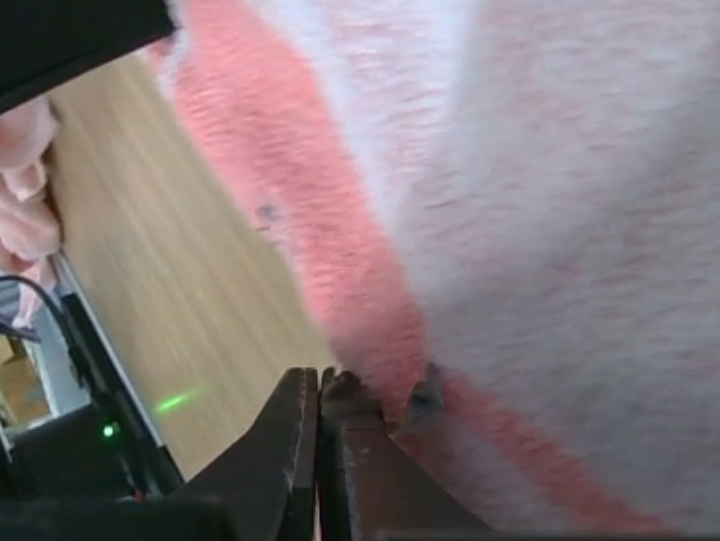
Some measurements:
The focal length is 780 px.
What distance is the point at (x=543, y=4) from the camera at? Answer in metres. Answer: ~0.088 m
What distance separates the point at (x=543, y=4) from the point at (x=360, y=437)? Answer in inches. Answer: ~2.3 in
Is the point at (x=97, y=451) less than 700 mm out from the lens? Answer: yes
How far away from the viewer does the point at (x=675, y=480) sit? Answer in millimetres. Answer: ~95 mm
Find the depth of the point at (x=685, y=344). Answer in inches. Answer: ~3.5 in
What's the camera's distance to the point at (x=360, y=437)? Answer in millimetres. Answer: ~102 mm
